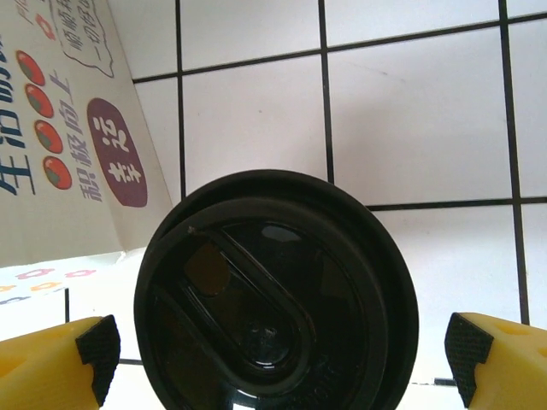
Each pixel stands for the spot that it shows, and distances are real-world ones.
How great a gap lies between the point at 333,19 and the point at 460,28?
0.07m

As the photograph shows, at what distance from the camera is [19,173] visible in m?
0.13

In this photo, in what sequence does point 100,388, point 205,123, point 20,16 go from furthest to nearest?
point 205,123, point 20,16, point 100,388

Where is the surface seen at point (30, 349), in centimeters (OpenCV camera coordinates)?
(-5.2, 3.0, 7.1)

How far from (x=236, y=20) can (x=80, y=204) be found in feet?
0.51

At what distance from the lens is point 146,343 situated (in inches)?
4.09

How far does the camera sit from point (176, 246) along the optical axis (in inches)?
3.79

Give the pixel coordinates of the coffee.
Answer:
(278,299)

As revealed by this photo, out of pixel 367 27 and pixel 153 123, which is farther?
pixel 153 123

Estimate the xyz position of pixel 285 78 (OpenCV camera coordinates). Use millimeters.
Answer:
(8, -84, 216)

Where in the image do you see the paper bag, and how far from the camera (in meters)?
[85,226], 0.157 meters

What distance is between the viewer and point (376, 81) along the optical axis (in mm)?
202

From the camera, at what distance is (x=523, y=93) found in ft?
0.60

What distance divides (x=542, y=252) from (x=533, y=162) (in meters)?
0.05

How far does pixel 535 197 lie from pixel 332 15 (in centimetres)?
15.8

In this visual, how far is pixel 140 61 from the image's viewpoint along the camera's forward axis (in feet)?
0.79

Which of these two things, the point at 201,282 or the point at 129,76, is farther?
the point at 129,76

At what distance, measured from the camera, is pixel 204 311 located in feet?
0.33

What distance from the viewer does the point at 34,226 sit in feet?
0.43
